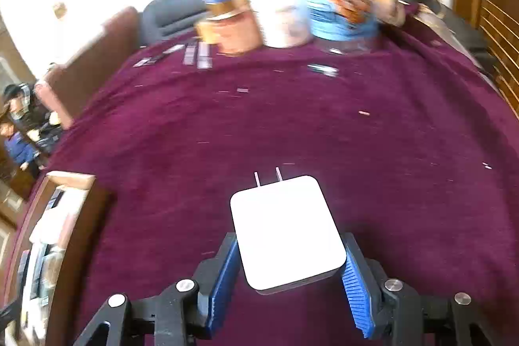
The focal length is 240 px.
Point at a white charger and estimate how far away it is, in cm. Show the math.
Location: (288, 238)
Edges: (237, 241), (330, 213)
Size in the image = √((330 - 237)² + (241 - 213)²) = 97 px
True size ≈ 4.6 cm
Distance = focal length × true size / size in the image = 240 × 4.6 / 97 = 11.4 cm
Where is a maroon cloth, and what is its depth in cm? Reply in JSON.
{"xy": [170, 136], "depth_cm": 29.6}
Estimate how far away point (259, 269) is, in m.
0.100
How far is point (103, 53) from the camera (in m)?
1.078
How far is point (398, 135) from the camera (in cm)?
22.1
